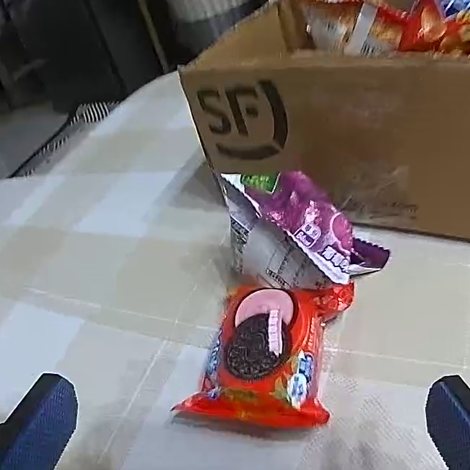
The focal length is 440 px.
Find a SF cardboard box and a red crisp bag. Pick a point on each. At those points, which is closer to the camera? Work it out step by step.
SF cardboard box: pixel (417, 141), depth ≈ 21.0 cm
Red crisp bag: pixel (260, 376), depth ≈ 19.0 cm
Comparison: 19.0 < 21.0
Closer: red crisp bag
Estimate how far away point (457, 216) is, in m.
0.230
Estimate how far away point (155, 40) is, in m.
2.036
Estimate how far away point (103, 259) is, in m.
0.327
